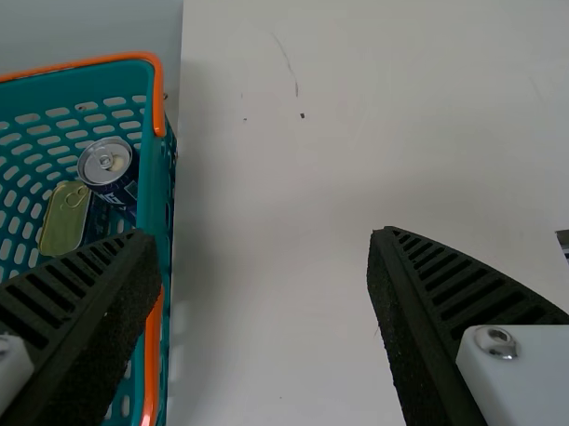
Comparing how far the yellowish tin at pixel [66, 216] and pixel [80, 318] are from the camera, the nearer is pixel [80, 318].
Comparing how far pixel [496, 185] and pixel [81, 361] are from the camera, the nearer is pixel [81, 361].
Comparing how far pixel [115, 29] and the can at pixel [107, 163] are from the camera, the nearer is the can at pixel [107, 163].
